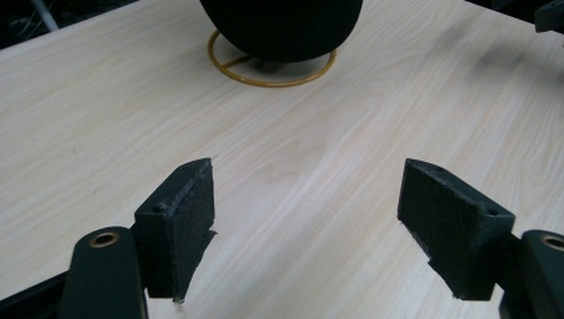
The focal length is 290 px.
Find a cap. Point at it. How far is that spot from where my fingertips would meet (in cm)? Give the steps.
Where the fingertips would meet: pixel (306, 178), depth ≈ 11.4 cm
Cap: pixel (282, 25), depth ≈ 27.2 cm
Ahead = object depth - fingertip depth = 27.2 - 11.4 = 15.8 cm
Right of the fingertips ≈ -0.9 cm
Down from the fingertips ≈ -13.4 cm
Straight-line distance = sqrt(ahead^2 + right^2 + down^2) = sqrt(15.8^2 + (-0.9)^2 + (-13.4)^2) = 20.7 cm
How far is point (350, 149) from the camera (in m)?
0.28
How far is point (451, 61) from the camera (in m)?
0.37
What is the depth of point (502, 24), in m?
0.43
